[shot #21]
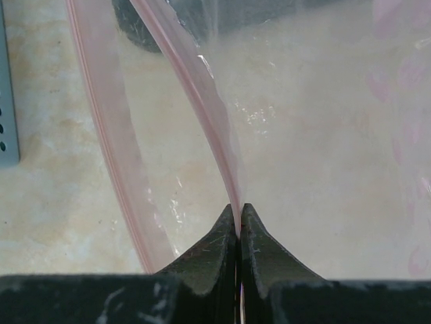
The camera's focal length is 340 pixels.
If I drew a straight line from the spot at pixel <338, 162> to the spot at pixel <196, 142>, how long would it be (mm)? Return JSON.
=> {"value_mm": 127}
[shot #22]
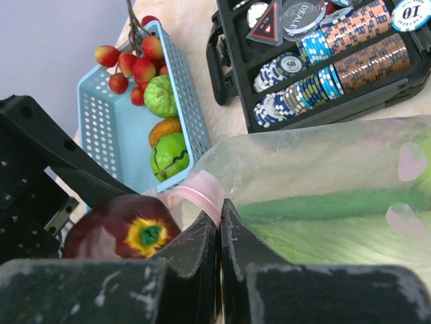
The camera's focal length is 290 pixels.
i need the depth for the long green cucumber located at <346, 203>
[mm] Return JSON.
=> {"value_mm": 255}
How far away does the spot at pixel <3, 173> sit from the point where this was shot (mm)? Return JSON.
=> {"value_mm": 195}
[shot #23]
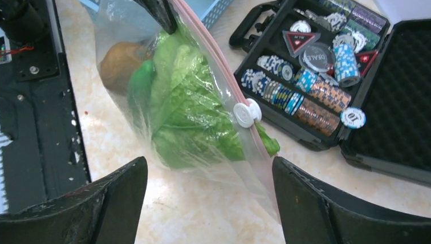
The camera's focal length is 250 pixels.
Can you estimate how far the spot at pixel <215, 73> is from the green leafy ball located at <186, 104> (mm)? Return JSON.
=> {"value_mm": 30}
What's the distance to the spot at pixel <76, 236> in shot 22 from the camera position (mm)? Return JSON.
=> {"value_mm": 160}
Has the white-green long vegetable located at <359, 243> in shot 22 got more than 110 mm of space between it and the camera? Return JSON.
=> {"value": true}
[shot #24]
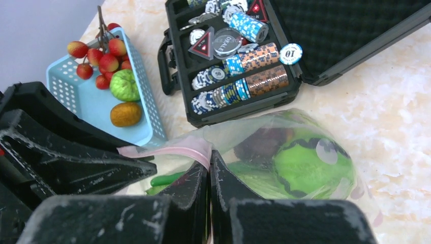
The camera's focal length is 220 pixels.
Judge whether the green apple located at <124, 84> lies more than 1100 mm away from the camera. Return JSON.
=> {"value": false}
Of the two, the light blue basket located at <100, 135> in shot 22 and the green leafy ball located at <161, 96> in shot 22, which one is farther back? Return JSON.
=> {"value": "light blue basket"}
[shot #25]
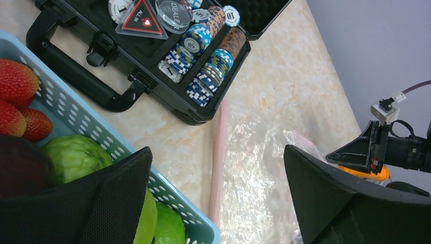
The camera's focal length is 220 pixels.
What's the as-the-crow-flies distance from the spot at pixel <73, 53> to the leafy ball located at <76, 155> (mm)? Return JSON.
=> {"value_mm": 163}
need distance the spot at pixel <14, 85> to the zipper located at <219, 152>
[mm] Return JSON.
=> {"value_mm": 275}
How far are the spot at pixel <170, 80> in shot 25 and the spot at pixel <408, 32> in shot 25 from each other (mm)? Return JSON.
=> {"value_mm": 744}
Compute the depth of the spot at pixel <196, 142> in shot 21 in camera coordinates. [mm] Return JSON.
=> {"value_mm": 303}
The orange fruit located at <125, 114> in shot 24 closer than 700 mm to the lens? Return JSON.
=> {"value": true}
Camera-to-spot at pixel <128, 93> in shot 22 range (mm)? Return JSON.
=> {"value_mm": 607}
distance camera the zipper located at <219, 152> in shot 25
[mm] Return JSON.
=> {"value_mm": 380}
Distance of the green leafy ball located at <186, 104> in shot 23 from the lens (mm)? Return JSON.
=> {"value_mm": 166}
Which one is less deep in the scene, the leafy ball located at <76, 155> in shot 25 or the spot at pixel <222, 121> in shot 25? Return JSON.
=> {"value": "leafy ball located at <76, 155> in shot 25"}
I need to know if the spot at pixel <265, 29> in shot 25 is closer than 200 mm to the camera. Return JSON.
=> {"value": false}
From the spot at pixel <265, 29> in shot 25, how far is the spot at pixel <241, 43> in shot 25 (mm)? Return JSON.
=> {"value_mm": 77}
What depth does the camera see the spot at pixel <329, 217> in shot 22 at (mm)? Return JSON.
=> {"value_mm": 256}
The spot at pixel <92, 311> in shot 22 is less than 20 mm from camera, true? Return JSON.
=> {"value": false}
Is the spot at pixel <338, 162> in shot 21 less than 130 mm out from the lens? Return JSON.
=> {"value": false}
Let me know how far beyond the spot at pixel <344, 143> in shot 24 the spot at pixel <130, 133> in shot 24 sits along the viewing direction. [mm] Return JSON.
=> {"value_mm": 112}
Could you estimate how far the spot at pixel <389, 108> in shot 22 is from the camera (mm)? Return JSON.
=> {"value_mm": 337}
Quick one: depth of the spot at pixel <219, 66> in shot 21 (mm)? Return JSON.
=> {"value_mm": 305}
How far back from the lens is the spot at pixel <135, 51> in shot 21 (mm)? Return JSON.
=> {"value_mm": 311}
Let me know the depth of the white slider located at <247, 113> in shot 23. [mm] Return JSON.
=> {"value_mm": 144}
